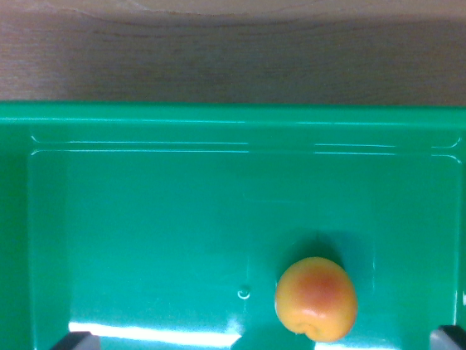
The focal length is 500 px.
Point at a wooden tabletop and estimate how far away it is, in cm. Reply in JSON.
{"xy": [265, 18], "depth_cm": 40.3}
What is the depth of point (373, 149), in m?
0.407
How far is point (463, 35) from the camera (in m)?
0.404
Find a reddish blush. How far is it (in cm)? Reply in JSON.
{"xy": [316, 298], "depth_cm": 36.2}
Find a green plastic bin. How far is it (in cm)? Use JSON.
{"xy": [166, 226], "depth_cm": 41.3}
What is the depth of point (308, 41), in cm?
40.5
